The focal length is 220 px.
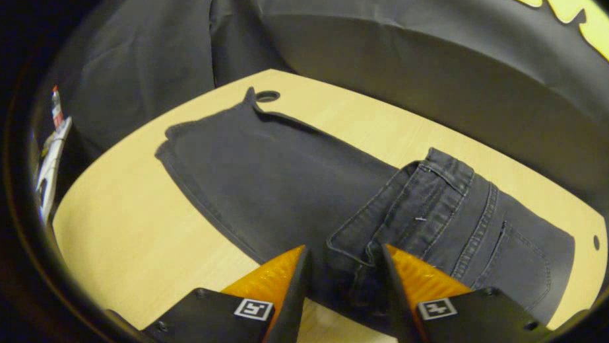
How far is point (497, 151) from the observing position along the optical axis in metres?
0.296

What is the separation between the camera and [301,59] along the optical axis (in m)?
0.434

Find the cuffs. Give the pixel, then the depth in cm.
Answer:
(198, 134), 28.1 cm

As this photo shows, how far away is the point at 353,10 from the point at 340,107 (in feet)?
0.726

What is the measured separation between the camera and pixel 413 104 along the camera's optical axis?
358 mm

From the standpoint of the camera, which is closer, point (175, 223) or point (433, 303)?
point (433, 303)

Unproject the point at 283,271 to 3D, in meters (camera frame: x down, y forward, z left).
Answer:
(0.066, 0.111, 0.015)

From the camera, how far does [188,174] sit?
0.233 meters

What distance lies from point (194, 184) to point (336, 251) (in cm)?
17.6

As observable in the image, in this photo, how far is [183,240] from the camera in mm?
180

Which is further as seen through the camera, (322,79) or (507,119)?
(322,79)

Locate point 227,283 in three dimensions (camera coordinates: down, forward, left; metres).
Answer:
(0.109, 0.152, 0.072)

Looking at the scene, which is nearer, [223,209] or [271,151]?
[223,209]

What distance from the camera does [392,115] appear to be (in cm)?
35.8

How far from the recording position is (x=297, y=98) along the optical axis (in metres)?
0.393

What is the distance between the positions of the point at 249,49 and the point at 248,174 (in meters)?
0.475

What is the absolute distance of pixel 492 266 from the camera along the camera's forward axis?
115 millimetres

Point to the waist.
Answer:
(429, 210)

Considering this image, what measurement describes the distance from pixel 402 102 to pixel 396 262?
0.370 metres
